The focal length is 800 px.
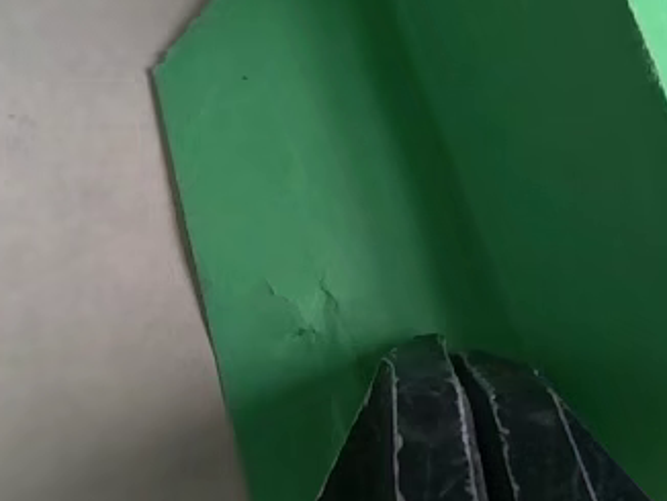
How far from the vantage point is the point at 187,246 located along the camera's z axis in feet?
0.341

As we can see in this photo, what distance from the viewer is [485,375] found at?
0.295ft

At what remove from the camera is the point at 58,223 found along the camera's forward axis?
102 mm

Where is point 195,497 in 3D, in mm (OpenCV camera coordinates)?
(-16, 28, 92)

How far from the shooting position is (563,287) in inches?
3.87

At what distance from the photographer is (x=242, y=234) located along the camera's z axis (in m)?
0.106

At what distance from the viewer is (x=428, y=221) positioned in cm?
11.0

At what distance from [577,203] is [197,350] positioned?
1.96 inches

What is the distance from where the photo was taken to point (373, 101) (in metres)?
0.116

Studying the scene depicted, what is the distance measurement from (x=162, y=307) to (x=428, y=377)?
3.4 centimetres

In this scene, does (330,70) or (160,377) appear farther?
(330,70)

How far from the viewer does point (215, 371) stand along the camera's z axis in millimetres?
98

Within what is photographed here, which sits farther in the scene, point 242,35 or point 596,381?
point 242,35

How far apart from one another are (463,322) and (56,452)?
0.052 m

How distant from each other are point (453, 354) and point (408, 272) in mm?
13

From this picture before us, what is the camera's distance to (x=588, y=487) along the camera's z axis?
0.066 meters

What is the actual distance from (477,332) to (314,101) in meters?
0.040

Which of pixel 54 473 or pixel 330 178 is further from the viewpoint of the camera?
pixel 330 178

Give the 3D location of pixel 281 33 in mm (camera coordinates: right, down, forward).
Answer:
(-7, -31, 118)

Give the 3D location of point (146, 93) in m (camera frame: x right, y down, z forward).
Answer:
(-0.025, -0.021, 0.112)
